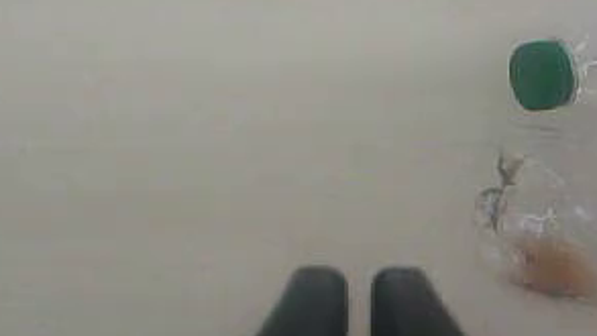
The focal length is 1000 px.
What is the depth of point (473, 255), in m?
0.413
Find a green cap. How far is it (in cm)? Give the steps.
Pixel: (543, 72)
Endpoints: (538, 40), (547, 109)
Apparent size = √((547 − 538)² + (109 − 40)²) = 70 px
Actual size ≈ 3.3 cm
Distance from the camera = focal length × actual size / apparent size = 1000 × 3.3 / 70 = 47.1 cm
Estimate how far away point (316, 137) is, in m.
0.485
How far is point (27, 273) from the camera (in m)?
0.404
